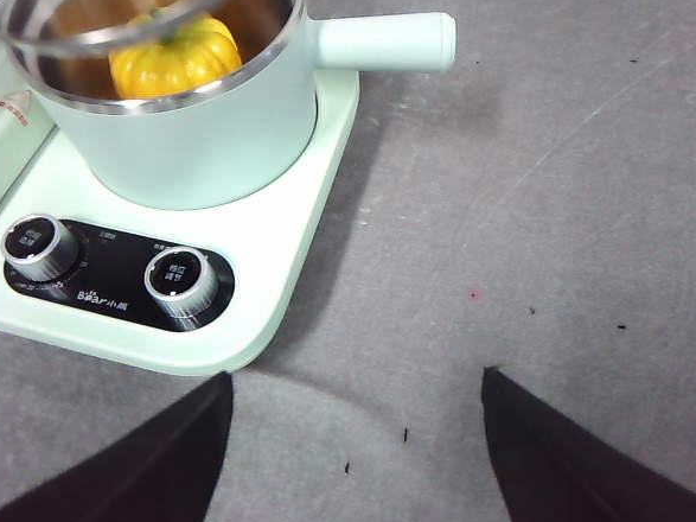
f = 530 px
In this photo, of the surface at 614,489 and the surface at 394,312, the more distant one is the surface at 394,312.
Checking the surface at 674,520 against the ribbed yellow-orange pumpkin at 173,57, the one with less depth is the surface at 674,520.
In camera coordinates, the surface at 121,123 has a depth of 25.9 cm.
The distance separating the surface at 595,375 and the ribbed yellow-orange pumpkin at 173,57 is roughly 31.2 cm.
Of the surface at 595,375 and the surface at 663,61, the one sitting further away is the surface at 663,61.
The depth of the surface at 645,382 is 31.4 cm.
